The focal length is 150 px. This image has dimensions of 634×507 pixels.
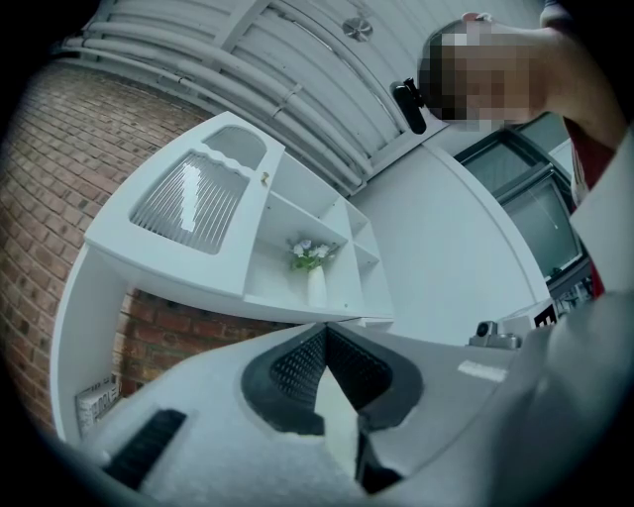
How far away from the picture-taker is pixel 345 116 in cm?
117.1

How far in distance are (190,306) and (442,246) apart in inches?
52.83

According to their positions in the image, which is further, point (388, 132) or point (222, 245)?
point (388, 132)

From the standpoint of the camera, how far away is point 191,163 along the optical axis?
26.3 cm

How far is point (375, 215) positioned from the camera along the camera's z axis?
54.59 inches

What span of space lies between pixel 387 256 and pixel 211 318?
1.182m

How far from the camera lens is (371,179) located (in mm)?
1600

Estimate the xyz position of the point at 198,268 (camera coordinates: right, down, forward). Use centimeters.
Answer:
(-19.5, 2.7, 20.1)

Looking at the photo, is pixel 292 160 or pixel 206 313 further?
pixel 292 160

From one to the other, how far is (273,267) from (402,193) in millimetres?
1292

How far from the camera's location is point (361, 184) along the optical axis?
1.425 meters

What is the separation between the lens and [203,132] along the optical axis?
300mm

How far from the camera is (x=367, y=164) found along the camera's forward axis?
123.8 centimetres

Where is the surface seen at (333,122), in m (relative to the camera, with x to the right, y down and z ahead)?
(0.135, -1.312, 1.221)

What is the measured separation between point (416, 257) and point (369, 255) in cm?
46.7

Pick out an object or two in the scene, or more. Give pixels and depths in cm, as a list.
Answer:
- door [188,203]: 23.2 cm

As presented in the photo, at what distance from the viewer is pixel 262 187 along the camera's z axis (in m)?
0.372

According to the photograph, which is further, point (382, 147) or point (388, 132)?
point (382, 147)
